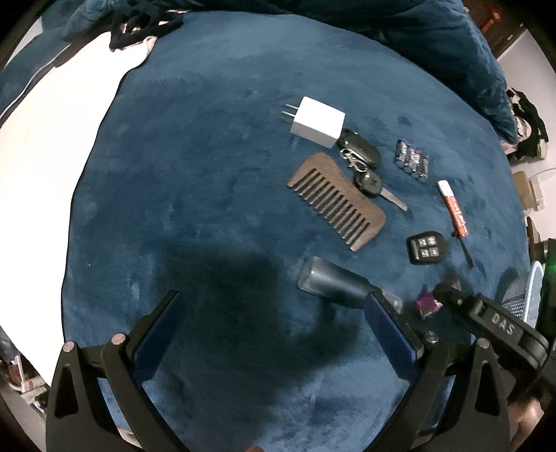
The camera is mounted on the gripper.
Input: In this wrist-camera shot, is the white charger to the right or the left of the purple lighter?
Output: left
Input: Going by the photo, to move the white charger to where the black fob is, would you go right or left?
Output: right
Input: The grey cylinder stays put; if you carried the black fob there, would you move it right or left across the image?
Output: left
Input: Is the purple lighter to the left or right of the brown comb in the image?
Output: right
